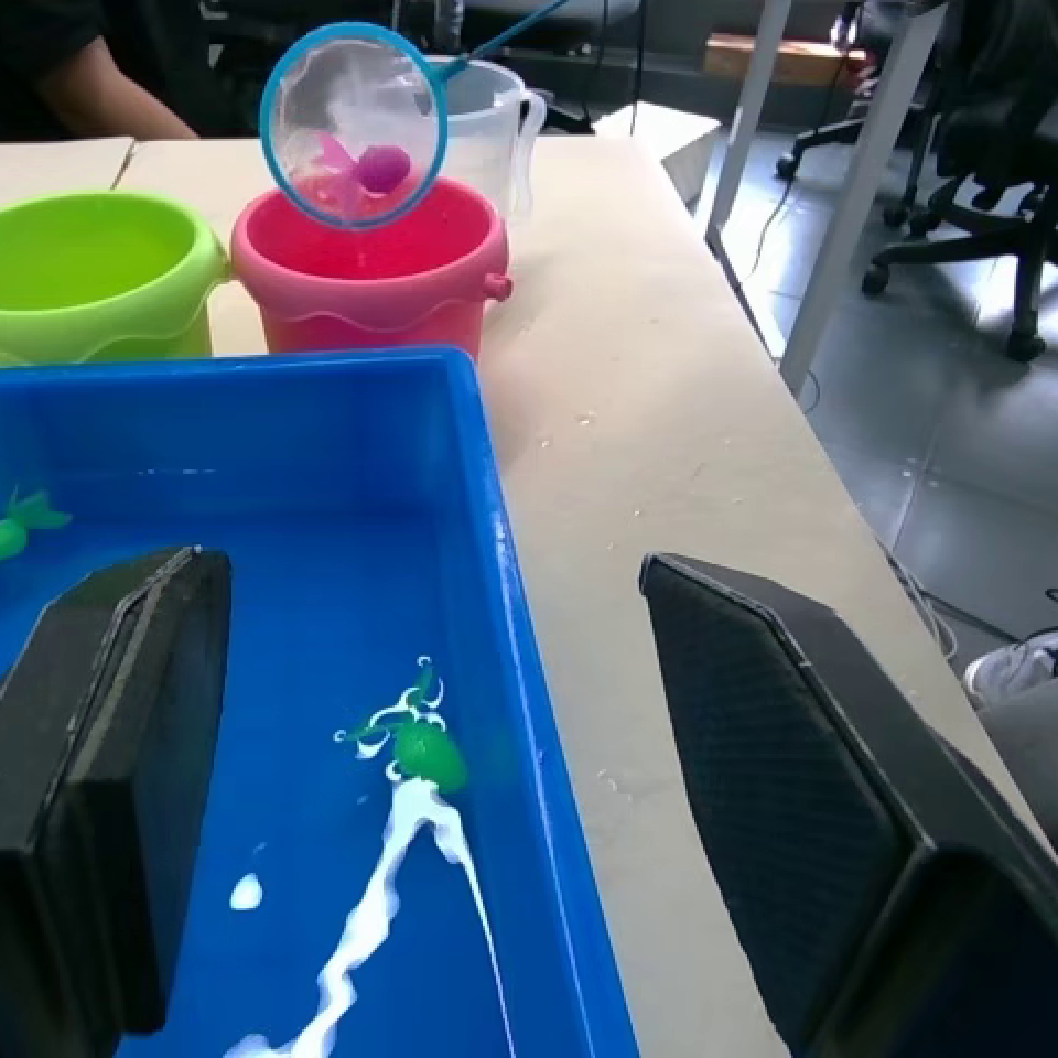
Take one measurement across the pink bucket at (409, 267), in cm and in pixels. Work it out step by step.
Physical span ≈ 10.9 cm
Opposite edges: (232, 267), (505, 267)
Span in the image = 505 - 232 = 273 px
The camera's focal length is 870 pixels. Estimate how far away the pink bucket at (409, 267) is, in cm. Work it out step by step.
Depth = focal length × physical span / span in the image = 870 × 10.9 / 273 = 34.7 cm
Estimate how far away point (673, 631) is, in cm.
9.0
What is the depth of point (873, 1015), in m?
0.06
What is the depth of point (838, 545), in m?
0.35
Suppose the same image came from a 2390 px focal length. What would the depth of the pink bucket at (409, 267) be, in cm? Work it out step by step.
Depth = focal length × physical span / span in the image = 2390 × 10.9 / 273 = 95.4 cm
